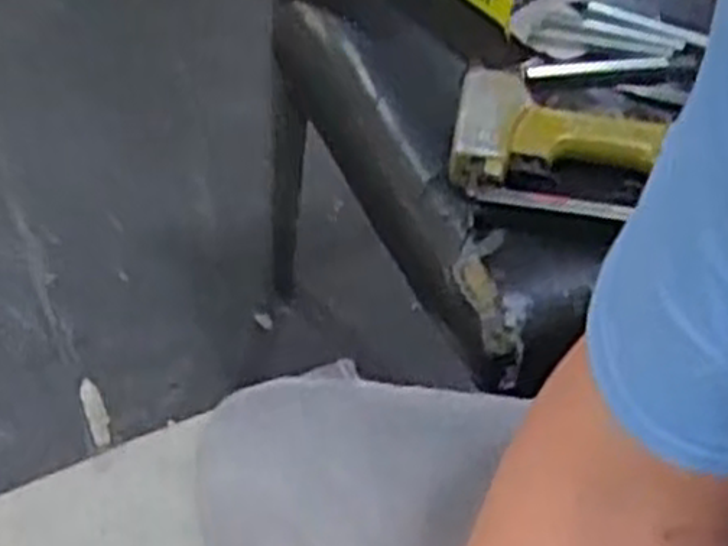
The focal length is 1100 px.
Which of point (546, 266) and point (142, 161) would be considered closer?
point (546, 266)

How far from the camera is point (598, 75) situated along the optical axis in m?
0.850

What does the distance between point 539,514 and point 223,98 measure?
50.49 inches

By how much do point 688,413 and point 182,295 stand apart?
0.995 meters

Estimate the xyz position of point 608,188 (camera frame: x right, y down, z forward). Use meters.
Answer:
(0.168, -0.058, 0.758)

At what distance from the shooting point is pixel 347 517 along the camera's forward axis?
550 millimetres

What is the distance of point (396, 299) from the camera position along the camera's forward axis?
132.2 centimetres

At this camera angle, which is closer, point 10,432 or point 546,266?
point 546,266

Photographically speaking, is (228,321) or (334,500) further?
(228,321)

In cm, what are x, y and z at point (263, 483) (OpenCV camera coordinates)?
(-5.1, 10.6, 55.5)

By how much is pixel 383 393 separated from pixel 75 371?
74.1 cm

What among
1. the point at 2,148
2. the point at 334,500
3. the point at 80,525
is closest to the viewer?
the point at 334,500

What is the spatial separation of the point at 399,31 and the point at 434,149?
119mm

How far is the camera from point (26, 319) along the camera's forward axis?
4.262ft

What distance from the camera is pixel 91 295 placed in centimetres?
131.4

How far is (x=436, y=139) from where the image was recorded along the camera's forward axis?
32.71 inches

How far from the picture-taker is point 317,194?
132.4cm

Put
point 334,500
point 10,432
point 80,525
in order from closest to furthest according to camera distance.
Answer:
point 334,500
point 80,525
point 10,432

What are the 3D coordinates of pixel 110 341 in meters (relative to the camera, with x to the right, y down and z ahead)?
(-0.293, 0.079, 1.275)

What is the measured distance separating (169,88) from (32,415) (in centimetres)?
59.0

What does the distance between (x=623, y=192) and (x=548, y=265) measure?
0.247 feet

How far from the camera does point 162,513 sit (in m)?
1.108

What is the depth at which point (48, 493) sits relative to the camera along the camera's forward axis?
1.129 m
